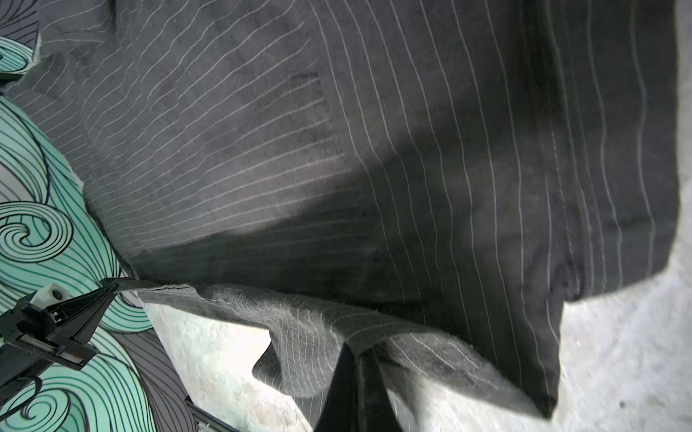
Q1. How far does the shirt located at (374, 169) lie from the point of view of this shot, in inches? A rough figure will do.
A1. 6in, roughly.

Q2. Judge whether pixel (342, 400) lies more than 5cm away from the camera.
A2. yes

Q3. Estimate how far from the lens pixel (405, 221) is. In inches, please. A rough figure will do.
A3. 6in.

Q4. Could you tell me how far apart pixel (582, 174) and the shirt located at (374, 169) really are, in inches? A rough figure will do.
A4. Approximately 4in.

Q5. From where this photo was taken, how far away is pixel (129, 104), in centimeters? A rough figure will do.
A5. Somewhere near 29cm.

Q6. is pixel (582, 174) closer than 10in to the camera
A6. yes

